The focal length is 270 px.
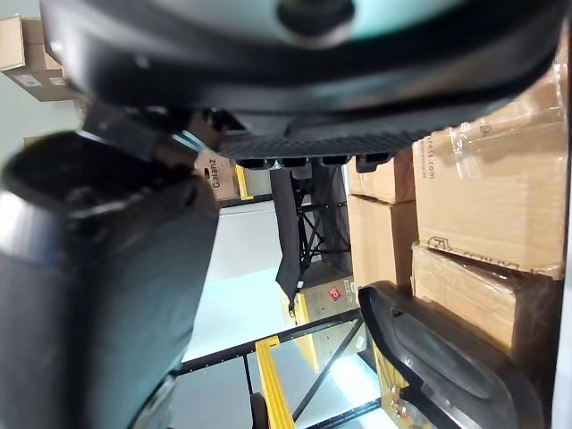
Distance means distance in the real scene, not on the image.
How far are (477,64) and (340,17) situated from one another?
24 mm

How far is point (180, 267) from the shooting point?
6.3 centimetres

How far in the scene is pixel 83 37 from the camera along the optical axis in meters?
0.044

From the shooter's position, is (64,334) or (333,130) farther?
(333,130)

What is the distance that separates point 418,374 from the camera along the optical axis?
0.385 meters

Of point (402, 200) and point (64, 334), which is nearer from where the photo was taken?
point (64, 334)

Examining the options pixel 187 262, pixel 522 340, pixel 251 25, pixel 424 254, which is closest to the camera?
pixel 251 25

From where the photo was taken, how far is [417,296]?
37.0 cm

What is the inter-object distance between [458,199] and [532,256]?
0.078 meters

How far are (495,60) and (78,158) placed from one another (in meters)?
0.075

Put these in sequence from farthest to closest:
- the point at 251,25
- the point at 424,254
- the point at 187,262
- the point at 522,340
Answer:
1. the point at 424,254
2. the point at 522,340
3. the point at 187,262
4. the point at 251,25

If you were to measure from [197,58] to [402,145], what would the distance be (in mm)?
58

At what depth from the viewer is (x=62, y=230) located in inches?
1.64

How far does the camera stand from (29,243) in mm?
41

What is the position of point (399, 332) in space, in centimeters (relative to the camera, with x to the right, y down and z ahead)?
(16.1, 16.7, 40.2)

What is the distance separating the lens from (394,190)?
1.243 feet

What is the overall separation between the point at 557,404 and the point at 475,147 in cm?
24.4

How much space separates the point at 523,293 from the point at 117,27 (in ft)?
1.063

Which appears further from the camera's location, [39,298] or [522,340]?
[522,340]

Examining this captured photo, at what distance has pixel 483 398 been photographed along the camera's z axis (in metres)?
0.287

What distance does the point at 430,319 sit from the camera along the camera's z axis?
0.342 metres

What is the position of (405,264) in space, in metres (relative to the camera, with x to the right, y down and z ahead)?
(0.178, 0.071, 0.424)

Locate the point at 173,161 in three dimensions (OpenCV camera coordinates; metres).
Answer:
(-0.026, -0.013, 0.061)
